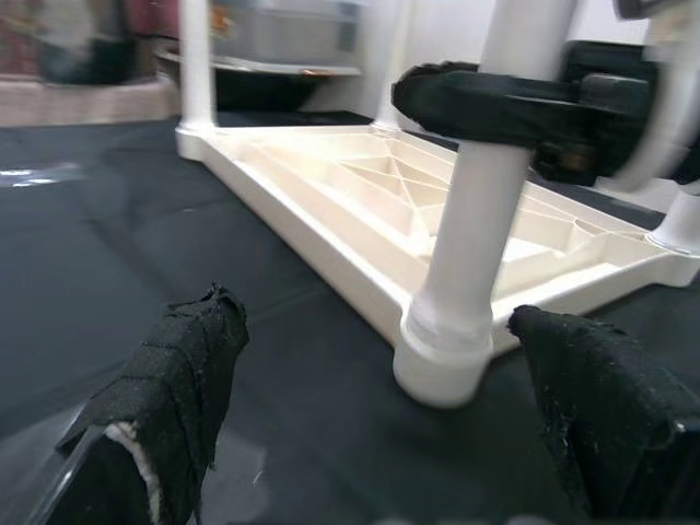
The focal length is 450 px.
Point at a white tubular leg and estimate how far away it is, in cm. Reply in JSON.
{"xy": [195, 68], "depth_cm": 49.3}
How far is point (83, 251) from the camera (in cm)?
32.6
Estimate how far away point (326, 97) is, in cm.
91.3
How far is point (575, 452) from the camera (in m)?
0.08
